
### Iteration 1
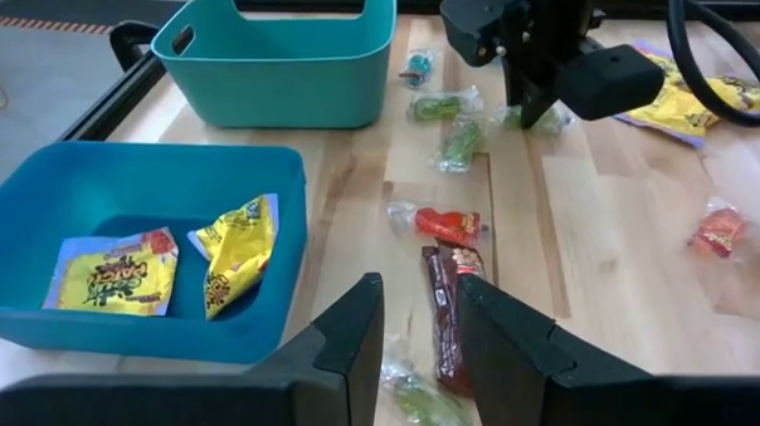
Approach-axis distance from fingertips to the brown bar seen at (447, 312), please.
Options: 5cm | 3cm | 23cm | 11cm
11cm

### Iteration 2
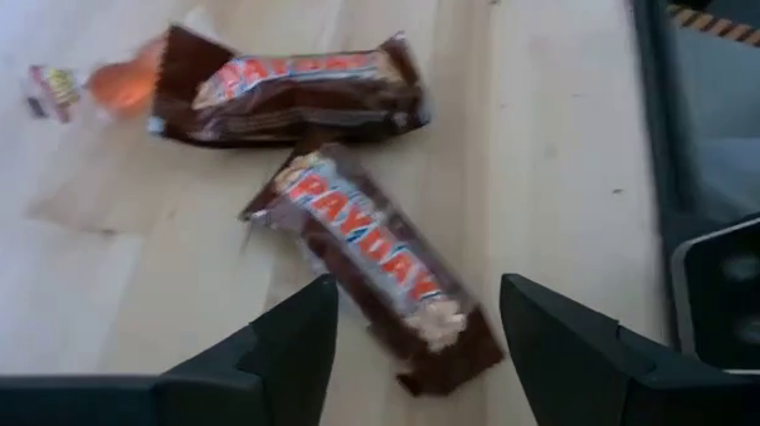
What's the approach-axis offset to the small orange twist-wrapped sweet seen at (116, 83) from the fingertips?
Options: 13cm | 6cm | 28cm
6cm
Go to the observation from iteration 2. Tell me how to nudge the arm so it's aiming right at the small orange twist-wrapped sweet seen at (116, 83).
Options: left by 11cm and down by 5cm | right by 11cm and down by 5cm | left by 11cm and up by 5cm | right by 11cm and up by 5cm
left by 11cm and up by 5cm
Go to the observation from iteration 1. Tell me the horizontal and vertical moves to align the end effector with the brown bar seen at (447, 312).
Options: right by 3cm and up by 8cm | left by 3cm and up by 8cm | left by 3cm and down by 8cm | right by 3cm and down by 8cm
right by 3cm and down by 8cm
